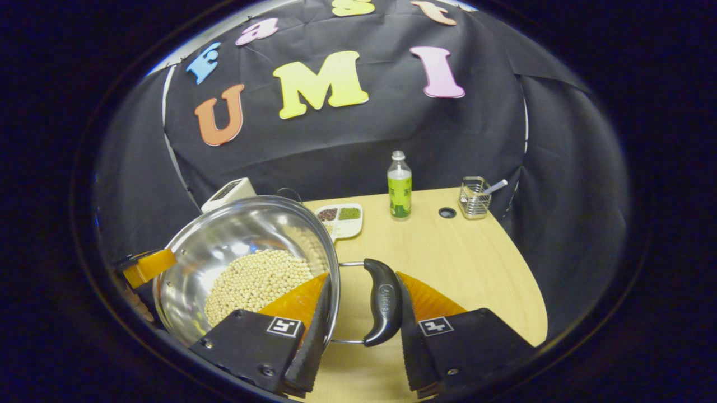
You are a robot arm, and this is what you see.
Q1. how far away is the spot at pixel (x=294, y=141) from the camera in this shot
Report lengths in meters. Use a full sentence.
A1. The camera sees the spot at pixel (x=294, y=141) at a depth of 0.647 m.

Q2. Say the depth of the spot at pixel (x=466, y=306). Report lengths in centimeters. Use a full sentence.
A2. Relative to the camera, the spot at pixel (x=466, y=306) sits at a depth of 24.7 cm.

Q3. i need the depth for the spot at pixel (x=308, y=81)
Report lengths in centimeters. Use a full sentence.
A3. The camera is separated from the spot at pixel (x=308, y=81) by 51.3 cm.

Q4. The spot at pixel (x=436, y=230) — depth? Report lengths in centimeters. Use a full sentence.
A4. Measured from the camera, the spot at pixel (x=436, y=230) is 44.8 cm away.

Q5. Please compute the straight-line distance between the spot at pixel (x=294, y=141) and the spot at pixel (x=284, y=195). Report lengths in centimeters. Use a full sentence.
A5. The straight-line distance between the spot at pixel (x=294, y=141) and the spot at pixel (x=284, y=195) is 28.0 cm.

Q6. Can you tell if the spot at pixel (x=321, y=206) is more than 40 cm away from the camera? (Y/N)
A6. Y

